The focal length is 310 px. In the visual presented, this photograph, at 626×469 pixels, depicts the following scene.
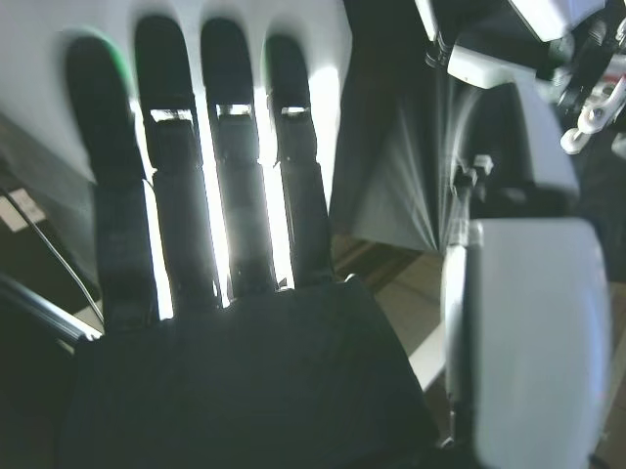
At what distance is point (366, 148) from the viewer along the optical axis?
1.300 metres

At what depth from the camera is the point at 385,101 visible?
1.181 m

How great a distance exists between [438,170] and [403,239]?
1.127ft

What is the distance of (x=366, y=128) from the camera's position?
1243 millimetres

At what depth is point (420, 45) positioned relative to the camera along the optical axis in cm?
107.5

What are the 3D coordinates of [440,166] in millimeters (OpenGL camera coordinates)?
(485, 300, -1199)

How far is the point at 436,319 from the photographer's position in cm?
296.6

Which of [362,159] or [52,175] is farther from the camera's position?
[362,159]

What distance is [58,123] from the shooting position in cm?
42.7

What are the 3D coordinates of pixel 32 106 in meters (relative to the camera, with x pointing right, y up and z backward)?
(-0.380, 0.183, -0.395)

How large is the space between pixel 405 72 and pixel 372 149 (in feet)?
1.010

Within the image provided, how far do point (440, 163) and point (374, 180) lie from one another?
0.934 feet

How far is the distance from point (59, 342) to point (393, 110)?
125.0cm

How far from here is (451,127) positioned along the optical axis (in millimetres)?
1152

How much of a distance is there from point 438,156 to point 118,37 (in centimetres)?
107.5

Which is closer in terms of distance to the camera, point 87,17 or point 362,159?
point 87,17

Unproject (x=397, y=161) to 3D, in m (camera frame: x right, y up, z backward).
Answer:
(0.335, 0.336, -1.272)

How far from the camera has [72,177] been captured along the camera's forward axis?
19.39 inches

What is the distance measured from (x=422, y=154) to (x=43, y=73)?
114.2 centimetres

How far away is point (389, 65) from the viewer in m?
1.111
